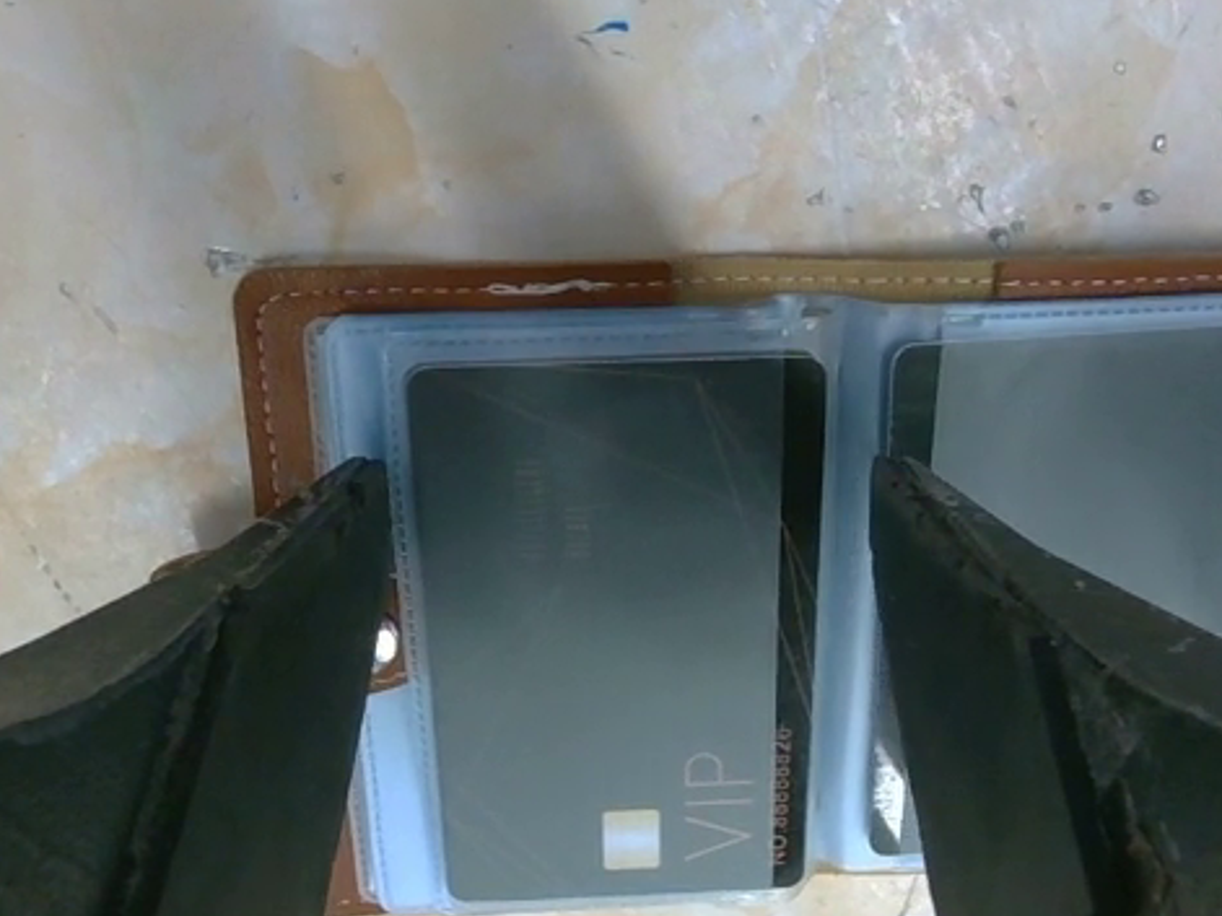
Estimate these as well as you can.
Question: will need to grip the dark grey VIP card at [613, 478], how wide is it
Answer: 5.3 cm.

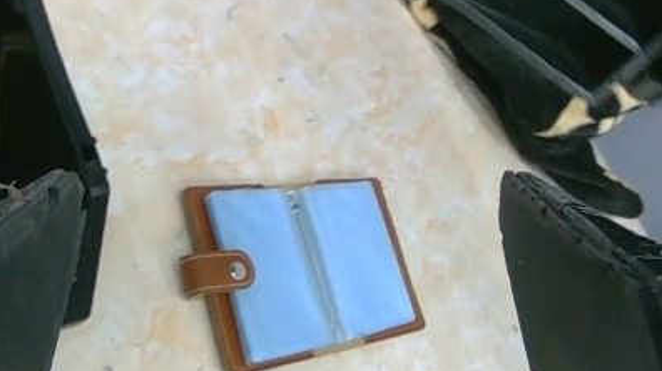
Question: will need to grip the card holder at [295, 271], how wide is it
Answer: 9.8 cm.

